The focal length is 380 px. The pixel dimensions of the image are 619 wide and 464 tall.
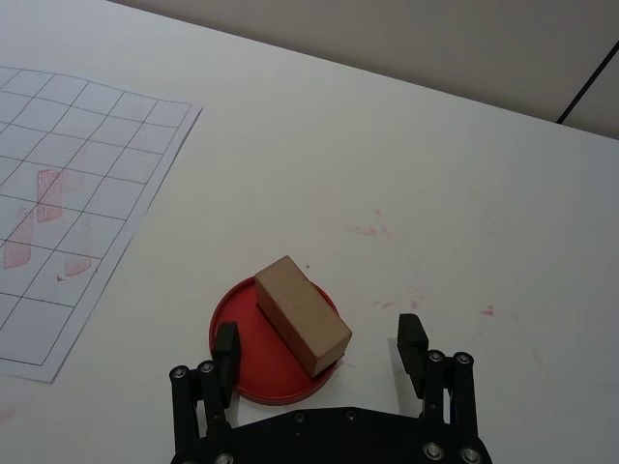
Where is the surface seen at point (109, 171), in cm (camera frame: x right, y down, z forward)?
(-12.9, -4.0, 24.7)

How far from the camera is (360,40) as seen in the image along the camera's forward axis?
0.34 m

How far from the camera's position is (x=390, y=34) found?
1.063ft

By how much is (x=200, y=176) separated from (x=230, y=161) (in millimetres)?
24

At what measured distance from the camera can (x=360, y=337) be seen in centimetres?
19.9

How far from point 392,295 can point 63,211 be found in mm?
199

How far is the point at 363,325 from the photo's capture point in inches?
8.01

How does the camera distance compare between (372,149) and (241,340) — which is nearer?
(241,340)

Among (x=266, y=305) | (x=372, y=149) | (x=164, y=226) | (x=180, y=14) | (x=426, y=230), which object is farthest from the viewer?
(x=180, y=14)

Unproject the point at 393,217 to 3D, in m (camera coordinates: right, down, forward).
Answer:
(0.057, -0.010, 0.254)

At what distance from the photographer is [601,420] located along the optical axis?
0.19 m

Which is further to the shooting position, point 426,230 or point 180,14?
point 180,14

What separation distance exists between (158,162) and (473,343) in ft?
0.74

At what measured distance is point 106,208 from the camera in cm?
22.9

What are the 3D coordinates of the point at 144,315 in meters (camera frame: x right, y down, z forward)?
(-0.083, 0.042, 0.192)

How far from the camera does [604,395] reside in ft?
0.64

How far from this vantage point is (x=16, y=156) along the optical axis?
245 millimetres

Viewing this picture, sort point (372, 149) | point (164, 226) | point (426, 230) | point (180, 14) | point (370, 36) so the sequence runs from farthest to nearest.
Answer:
point (180, 14) > point (370, 36) > point (372, 149) > point (426, 230) > point (164, 226)

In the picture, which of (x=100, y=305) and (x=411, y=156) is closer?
(x=100, y=305)

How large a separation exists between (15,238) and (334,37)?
0.944 ft

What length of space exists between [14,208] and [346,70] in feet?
0.90

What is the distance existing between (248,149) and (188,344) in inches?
5.83

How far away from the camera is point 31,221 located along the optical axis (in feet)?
0.71
